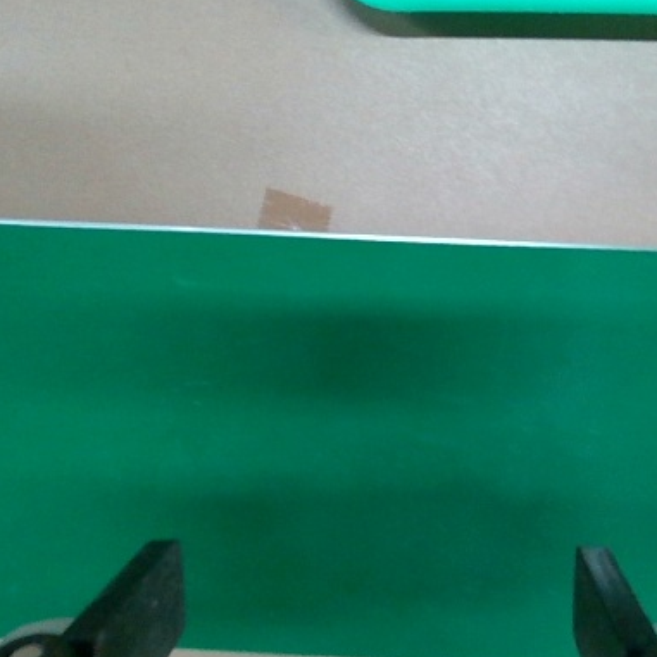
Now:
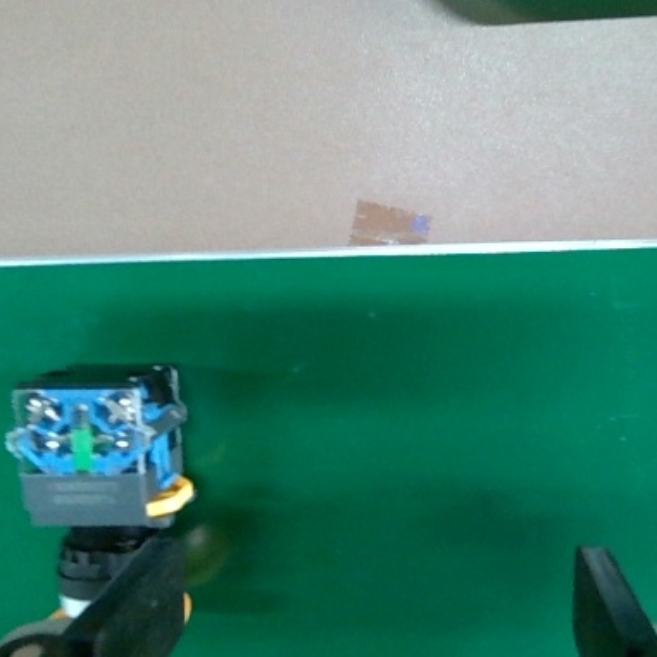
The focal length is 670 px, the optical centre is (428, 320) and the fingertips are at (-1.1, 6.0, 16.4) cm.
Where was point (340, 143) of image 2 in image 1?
[254, 135]
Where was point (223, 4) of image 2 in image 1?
[154, 1]
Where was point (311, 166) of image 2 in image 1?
[226, 153]
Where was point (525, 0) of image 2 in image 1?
[425, 17]
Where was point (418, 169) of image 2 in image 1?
[323, 163]
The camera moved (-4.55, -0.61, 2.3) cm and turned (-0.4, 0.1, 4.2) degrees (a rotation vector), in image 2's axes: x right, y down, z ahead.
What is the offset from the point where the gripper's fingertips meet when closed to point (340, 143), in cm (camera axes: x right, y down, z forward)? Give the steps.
Same point in image 1: (254, 135)
Lens distortion: small
With the camera's turn undone = (254, 135) rotated by (0.4, -0.1, -4.2) degrees = (239, 143)
Disparity in x = 239 - 340 = -101 px
Pixels from centre = 239 - 428 = -189 px
Depth = (focal length · move right - pixels from centre · move ahead) / disparity = (670 · (-4.55) - (-189) · 2.3) / (-101) = (-3048.5 - (-434.7)) / (-101) = -2613.8 / (-101) = 25.9 cm
Right of the camera = (x - centre x) · depth / focal length = (340 - 428) · 25.9 / 670 = -3.4 cm
Down from the camera = (y - centre y) · depth / focal length = (143 - 320) · 25.9 / 670 = -6.8 cm
From the fingertips = (right, down, depth) - fingertips = (-3.4, -6.8, 25.9) - (-1.1, 6.0, 16.4) = (-2.3, -12.8, 9.5) cm
Would the fingertips close on that exact spot? no
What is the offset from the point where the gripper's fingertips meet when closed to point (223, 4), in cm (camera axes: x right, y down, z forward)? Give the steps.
Same point in image 1: (154, 1)
Lens distortion: small
With the camera's turn undone = (154, 1) rotated by (0.4, -0.1, -4.2) degrees = (129, 16)
Disparity in x = 129 - 223 = -94 px
Pixels from centre = 129 - 428 = -299 px
Depth = (focal length · move right - pixels from centre · move ahead) / disparity = (670 · (-4.55) - (-299) · 2.3) / (-94) = (-3048.5 - (-687.7)) / (-94) = -2360.8 / (-94) = 25.1 cm
Right of the camera ≈ -7.8 cm
Down from the camera ≈ -12.0 cm
From the fingertips = (right, down, depth) - fingertips = (-7.8, -12.0, 25.1) - (-1.1, 6.0, 16.4) = (-6.7, -18.0, 8.7) cm
Would the fingertips close on that exact spot? no
